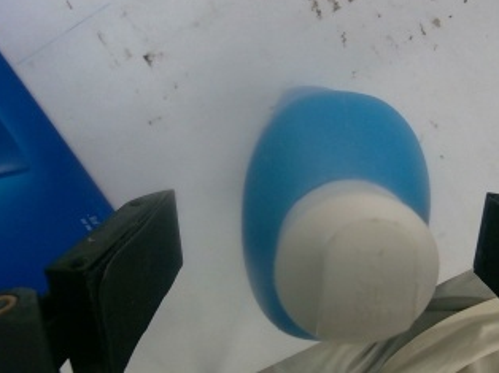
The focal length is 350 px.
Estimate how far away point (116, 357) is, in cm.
6.7
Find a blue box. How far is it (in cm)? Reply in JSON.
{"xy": [30, 202], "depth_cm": 19.0}
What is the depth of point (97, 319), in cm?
6.2
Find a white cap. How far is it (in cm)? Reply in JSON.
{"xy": [356, 256], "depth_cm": 6.1}
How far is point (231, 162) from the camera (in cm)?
25.1
